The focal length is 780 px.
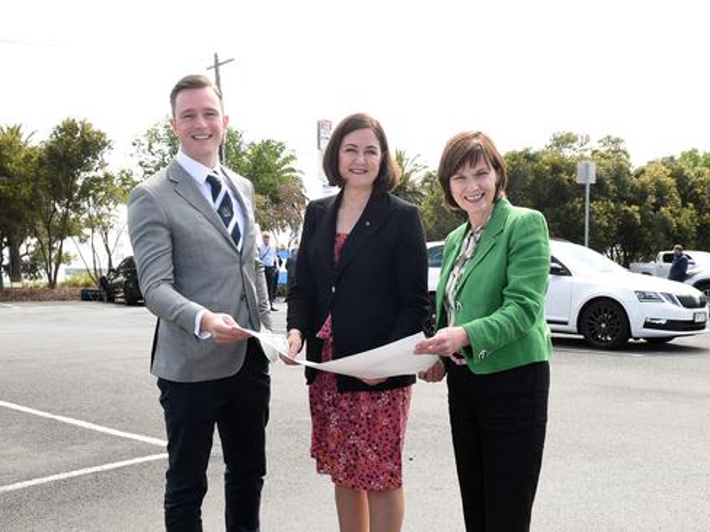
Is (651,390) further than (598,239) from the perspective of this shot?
No

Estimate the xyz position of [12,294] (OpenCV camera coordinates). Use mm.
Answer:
(-12111, 1005, 28065)

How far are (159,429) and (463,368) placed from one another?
399 centimetres

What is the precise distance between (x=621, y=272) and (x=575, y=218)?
88.9 feet

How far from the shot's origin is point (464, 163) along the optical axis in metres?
2.74

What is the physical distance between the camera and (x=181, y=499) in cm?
285

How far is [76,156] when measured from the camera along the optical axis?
27761 millimetres

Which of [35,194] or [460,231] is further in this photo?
[35,194]

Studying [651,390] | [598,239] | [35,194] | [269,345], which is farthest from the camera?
[598,239]

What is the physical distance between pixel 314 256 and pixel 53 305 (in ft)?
70.8

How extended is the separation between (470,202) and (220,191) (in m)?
0.98

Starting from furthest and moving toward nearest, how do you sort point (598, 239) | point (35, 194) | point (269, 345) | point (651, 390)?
point (598, 239), point (35, 194), point (651, 390), point (269, 345)

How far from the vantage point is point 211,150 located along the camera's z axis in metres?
3.01

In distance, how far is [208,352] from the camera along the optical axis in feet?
9.39

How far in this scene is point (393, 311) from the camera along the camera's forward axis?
2850mm

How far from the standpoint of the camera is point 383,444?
2.87 m

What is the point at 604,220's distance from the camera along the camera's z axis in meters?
37.6

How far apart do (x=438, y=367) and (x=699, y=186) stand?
45.5 metres

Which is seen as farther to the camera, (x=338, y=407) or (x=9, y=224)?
(x=9, y=224)

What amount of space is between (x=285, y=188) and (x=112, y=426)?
45.8 m

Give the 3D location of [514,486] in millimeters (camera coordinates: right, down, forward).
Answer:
(536, 741, 2593)

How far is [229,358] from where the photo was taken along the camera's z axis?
9.55 ft

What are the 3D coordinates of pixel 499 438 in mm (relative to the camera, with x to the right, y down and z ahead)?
(486, 579, 2593)
